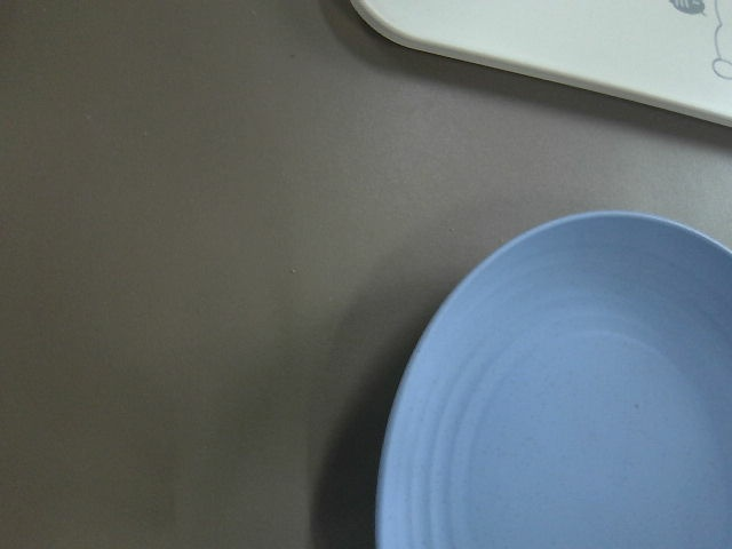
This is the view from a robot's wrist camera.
Query: Say which is nearer to the lens: the spot at (82, 296) or the spot at (394, 229).
Result: spot at (82, 296)
Query: Say which is nearer to the lens: the spot at (410, 414) or the spot at (691, 499).
Result: spot at (410, 414)
Query: Say which is nearer to the lens: the spot at (536, 127) or the spot at (208, 66).
Result: spot at (208, 66)
Query: Estimate how far from the lens the spot at (496, 191) is. In millimeters, please. Number only.
Result: 236
Query: Measure the spot at (536, 127) to the spot at (410, 414), straight line. In millimeters, please. Number only.
Result: 152
